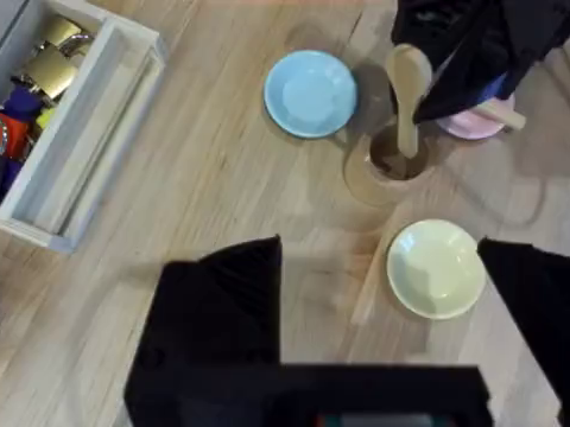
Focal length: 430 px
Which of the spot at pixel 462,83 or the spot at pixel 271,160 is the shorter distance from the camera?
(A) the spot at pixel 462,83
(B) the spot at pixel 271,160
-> A
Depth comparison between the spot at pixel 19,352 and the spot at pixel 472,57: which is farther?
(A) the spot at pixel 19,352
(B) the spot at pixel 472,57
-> A
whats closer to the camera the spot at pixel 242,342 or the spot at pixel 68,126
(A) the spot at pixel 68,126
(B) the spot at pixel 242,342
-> B
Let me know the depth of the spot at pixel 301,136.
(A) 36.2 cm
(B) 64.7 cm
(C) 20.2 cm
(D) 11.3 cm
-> A
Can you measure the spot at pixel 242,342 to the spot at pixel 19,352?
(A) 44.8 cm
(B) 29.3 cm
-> B
